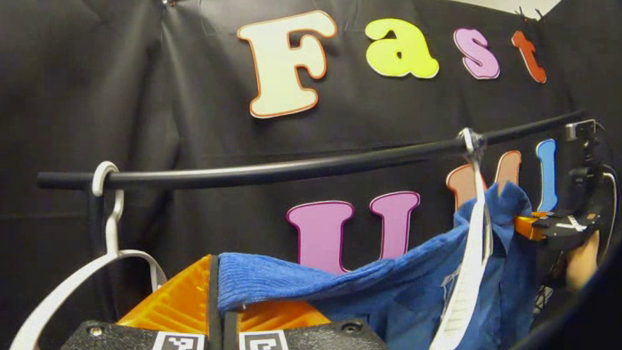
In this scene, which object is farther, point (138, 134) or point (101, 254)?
point (138, 134)

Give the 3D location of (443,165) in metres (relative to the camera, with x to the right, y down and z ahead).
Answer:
(0.347, -0.011, 0.683)

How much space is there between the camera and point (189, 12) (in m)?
0.675

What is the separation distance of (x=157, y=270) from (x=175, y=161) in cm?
34.0

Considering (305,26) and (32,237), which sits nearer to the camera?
(32,237)

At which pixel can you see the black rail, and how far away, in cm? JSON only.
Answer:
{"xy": [294, 167], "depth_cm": 22.5}

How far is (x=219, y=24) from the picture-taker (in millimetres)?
680

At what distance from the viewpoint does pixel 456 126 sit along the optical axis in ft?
2.332

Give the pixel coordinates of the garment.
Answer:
(418, 288)

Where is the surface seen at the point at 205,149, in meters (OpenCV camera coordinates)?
(-0.243, -0.066, 0.627)

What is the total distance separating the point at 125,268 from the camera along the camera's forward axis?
0.391 metres

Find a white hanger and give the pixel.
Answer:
[467,270]

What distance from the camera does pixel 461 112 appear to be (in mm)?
725

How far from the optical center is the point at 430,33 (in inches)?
30.17

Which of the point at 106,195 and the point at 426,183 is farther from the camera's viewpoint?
the point at 426,183

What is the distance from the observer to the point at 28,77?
17.8cm

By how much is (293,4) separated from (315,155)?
1.746 ft

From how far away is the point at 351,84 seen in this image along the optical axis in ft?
2.266

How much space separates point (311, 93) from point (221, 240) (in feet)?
1.466

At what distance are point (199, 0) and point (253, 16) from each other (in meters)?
0.205
